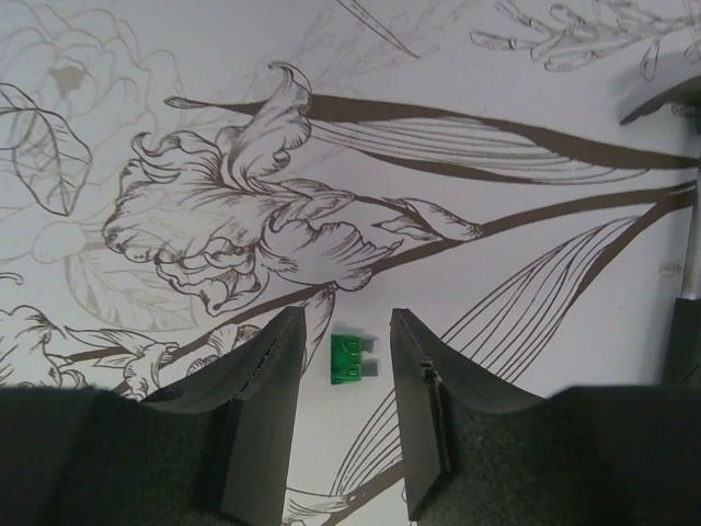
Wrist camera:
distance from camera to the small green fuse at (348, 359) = 17 cm
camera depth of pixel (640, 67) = 17 cm
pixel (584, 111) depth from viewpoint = 17 cm
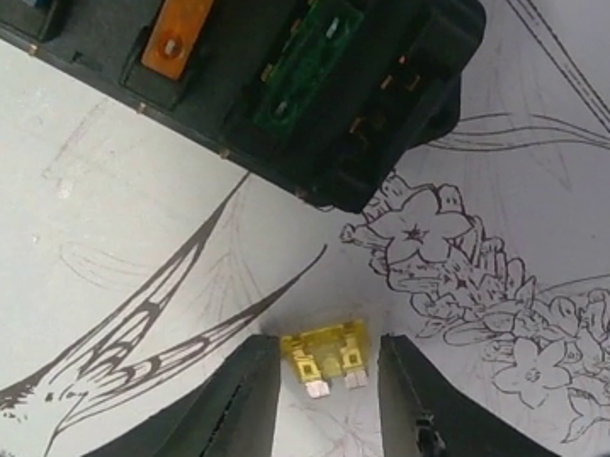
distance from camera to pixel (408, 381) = 11 cm
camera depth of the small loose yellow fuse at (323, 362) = 15 cm
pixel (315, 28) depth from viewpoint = 8 cm
